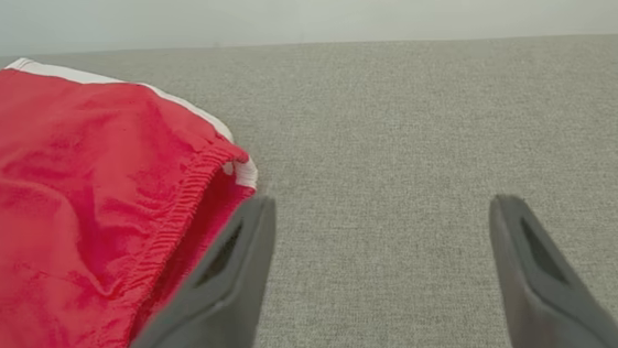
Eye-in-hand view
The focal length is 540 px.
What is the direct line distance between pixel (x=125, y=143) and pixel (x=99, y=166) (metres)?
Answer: ~0.019 metres
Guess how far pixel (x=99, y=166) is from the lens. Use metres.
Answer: ~0.310 metres
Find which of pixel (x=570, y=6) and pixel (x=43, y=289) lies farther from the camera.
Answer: Pixel (x=570, y=6)
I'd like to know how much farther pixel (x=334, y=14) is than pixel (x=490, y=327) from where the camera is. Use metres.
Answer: ~0.392 metres
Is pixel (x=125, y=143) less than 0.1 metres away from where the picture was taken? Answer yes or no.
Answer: No
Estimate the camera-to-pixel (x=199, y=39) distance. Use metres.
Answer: ~0.669 metres
